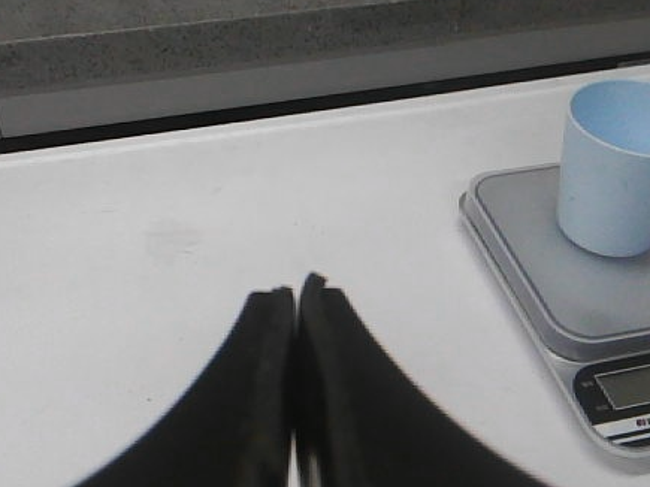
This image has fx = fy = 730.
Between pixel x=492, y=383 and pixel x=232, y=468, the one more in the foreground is pixel x=232, y=468.
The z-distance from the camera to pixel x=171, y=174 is 0.553m.
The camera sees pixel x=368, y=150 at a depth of 0.578m.
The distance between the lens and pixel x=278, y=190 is 0.542m.
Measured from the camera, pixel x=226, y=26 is 0.539m away.
